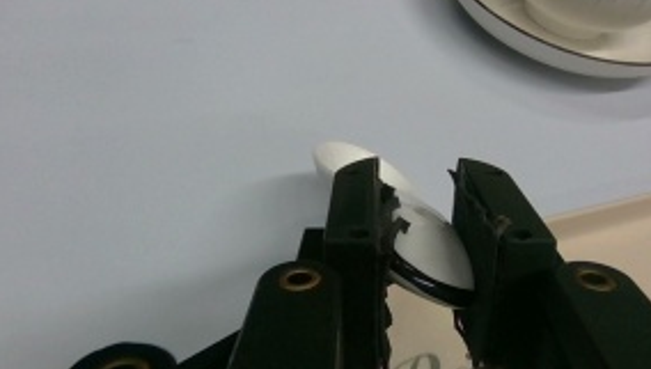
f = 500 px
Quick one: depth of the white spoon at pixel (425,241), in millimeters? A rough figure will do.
From where the picture was taken, the white spoon at pixel (425,241) is about 96mm away.
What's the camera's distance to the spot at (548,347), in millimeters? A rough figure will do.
The spot at (548,347) appears at a camera distance of 74mm.
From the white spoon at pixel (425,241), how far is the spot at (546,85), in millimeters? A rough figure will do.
A straight line from the white spoon at pixel (425,241) to the spot at (546,85) would be 240mm long.
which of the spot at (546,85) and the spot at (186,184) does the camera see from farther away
Given the spot at (546,85) and the spot at (186,184), the farther one from the lens is the spot at (546,85).
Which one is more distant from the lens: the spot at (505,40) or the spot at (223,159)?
Out of the spot at (505,40) and the spot at (223,159), the one further from the camera is the spot at (505,40).
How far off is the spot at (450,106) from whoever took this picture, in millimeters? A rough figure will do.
The photo places the spot at (450,106) at a depth of 272mm.
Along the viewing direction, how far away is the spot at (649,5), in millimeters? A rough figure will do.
The z-distance from the camera to the spot at (649,5) is 261mm.
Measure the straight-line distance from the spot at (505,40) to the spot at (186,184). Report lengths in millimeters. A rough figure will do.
Going straight from the spot at (505,40) to the spot at (186,184) covers 198mm.
